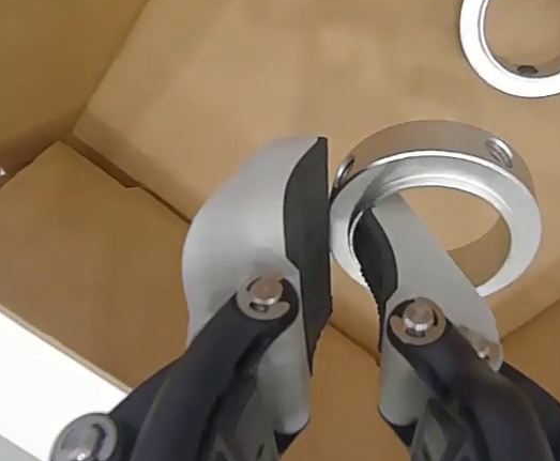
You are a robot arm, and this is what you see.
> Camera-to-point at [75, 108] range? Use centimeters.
20.5 cm
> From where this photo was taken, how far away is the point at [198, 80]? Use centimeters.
19.4 cm
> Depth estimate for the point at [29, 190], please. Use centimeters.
19.8 cm
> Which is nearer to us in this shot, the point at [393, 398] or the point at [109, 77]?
the point at [393, 398]
